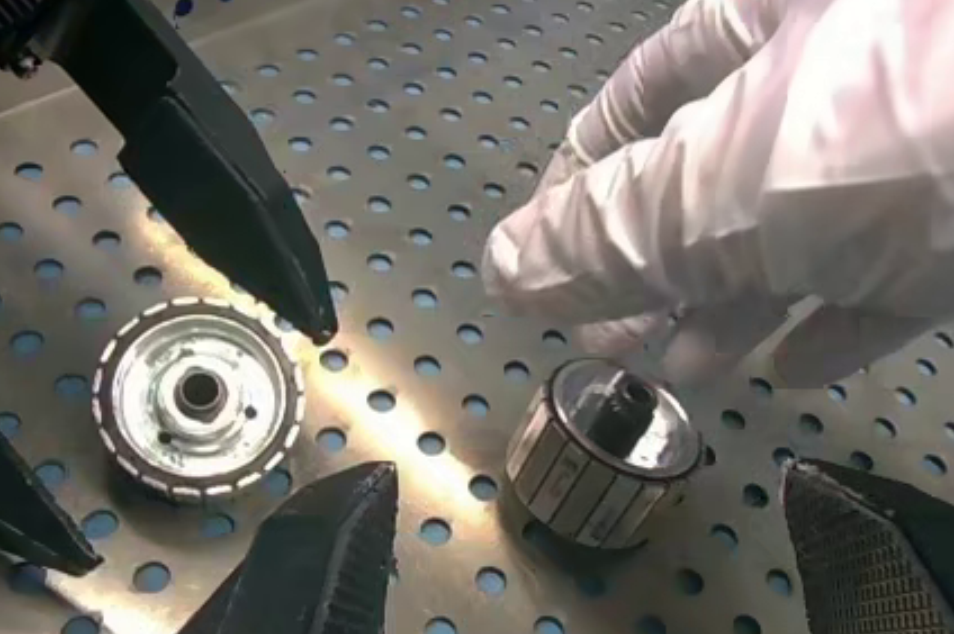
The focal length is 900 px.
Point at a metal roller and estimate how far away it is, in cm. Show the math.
Position in the image: (606, 446)
Opposite edges: (558, 532), (644, 381)
Span in the image = √((644 - 558)² + (532 - 381)²) = 174 px
Actual span ≈ 3.7 cm
Depth = focal length · actual span / span in the image = 900 · 3.7 / 174 = 19.1 cm
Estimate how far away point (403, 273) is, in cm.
24.1
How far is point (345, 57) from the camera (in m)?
0.293
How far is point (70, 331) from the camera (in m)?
0.201
